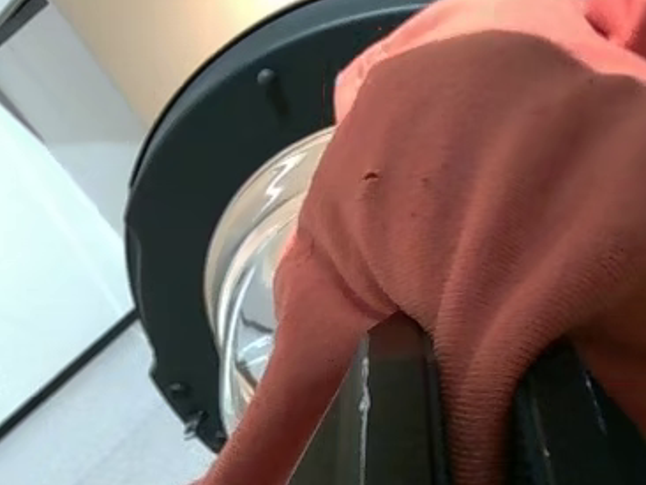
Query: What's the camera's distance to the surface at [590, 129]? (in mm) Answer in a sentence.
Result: The estimated depth of the surface at [590, 129] from the camera is 104 mm.
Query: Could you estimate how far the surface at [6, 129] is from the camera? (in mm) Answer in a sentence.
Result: From the viewpoint of this photo, the surface at [6, 129] is 1526 mm away.
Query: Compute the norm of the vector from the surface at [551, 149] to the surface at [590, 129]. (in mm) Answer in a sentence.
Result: The direct distance between the surface at [551, 149] and the surface at [590, 129] works out to 8 mm.
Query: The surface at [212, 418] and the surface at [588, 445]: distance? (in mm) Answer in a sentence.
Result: The distance separating the surface at [212, 418] and the surface at [588, 445] is roughly 422 mm.
